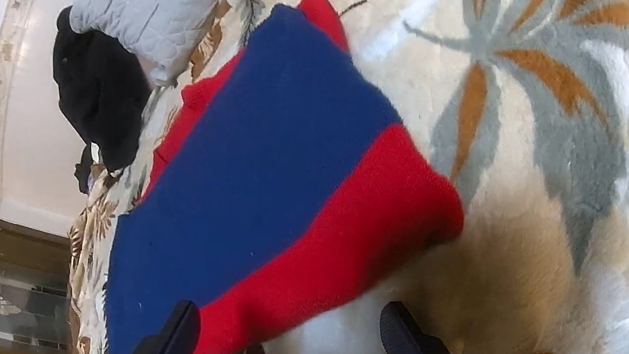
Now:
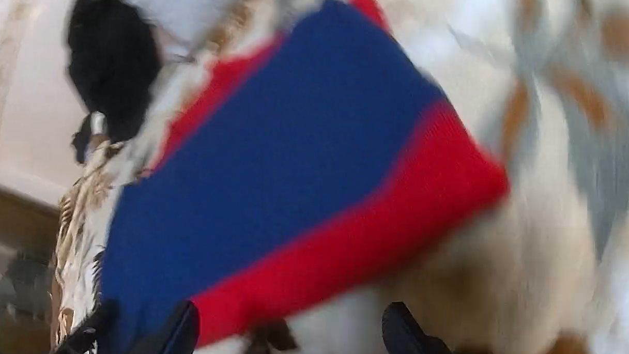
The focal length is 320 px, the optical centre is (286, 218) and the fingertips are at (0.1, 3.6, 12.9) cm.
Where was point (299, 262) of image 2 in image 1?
[280, 278]
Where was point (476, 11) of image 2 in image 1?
out of view
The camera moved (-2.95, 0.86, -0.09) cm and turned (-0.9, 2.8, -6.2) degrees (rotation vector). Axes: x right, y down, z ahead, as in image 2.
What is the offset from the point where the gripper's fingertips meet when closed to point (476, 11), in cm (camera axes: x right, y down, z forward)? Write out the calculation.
Same point in image 1: out of view, so can't triangulate
Estimated depth ≈ 14.3 cm
Right of the camera ≈ 12.0 cm
Down from the camera ≈ -13.0 cm
From the fingertips = (right, down, depth) - fingertips = (12.0, -13.0, 14.3) - (0.1, 3.6, 12.9) = (11.9, -16.6, 1.4) cm
Between the fingers? no
